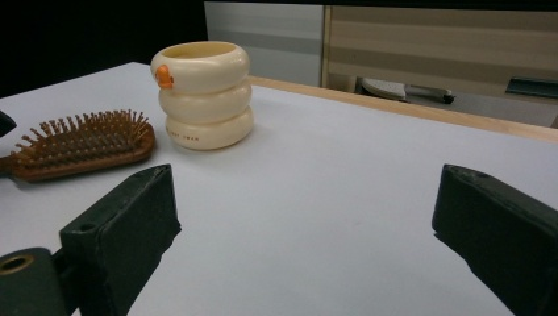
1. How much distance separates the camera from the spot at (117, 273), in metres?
~0.061 metres
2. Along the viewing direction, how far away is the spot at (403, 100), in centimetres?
~180.3 centimetres
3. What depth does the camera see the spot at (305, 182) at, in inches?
~10.4 inches
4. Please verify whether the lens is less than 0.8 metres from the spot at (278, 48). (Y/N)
N
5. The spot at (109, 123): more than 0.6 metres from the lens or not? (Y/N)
N
